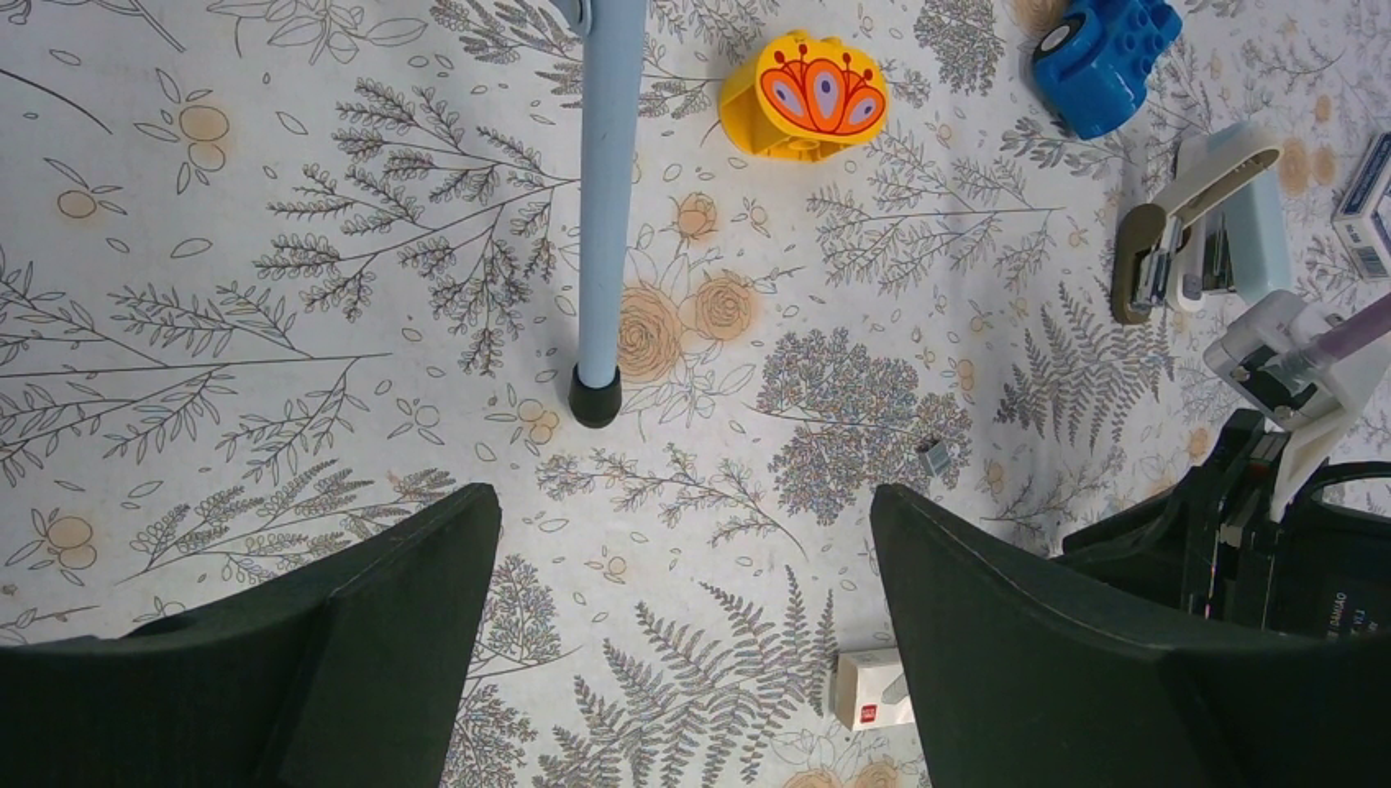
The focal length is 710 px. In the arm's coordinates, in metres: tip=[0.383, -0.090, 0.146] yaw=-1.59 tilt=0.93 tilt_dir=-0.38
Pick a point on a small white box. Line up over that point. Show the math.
Small white box: pixel (871, 682)
Going straight down, the gripper lands at: (539, 442)
Gap right in the picture ≈ 0.151 m
Gap up in the picture ≈ -0.114 m
Picture right, in the arm's axes = (cos(yaw), sin(yaw)) = (cos(-1.59), sin(-1.59)) = (-0.019, -1.000)
Picture up, in the arm's axes = (-sin(yaw), cos(yaw)) = (1.000, -0.019)
Move = gap right × picture right + gap up × picture up = 0.151 × (-0.019, -1.000) + (-0.114) × (1.000, -0.019) = (-0.117, -0.149) m
Goal = tip + move = (0.383, -0.090) + (-0.117, -0.149) = (0.266, -0.239) m
Distance to move = √((-0.117)² + (-0.149)²) = 0.189 m
Already lined up (within 0.02 m)? 0.189 ≥ 0.02, so no
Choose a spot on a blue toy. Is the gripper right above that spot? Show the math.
Blue toy: pixel (1098, 53)
Going straight down, the gripper lands at: (539, 442)
Gap right in the picture ≈ 0.262 m
Gap up in the picture ≈ 0.186 m
Picture right, in the arm's axes = (cos(yaw), sin(yaw)) = (cos(-1.59), sin(-1.59)) = (-0.019, -1.000)
Picture up, in the arm's axes = (-sin(yaw), cos(yaw)) = (1.000, -0.019)
Move = gap right × picture right + gap up × picture up = 0.262 × (-0.019, -1.000) + 0.186 × (1.000, -0.019) = (0.181, -0.266) m
Goal = tip + move = (0.383, -0.090) + (0.181, -0.266) = (0.564, -0.356) m
Distance to move = √(0.181² + (-0.266)²) = 0.322 m
Lined up (within 0.02 m)? 0.322 ≥ 0.02, so no
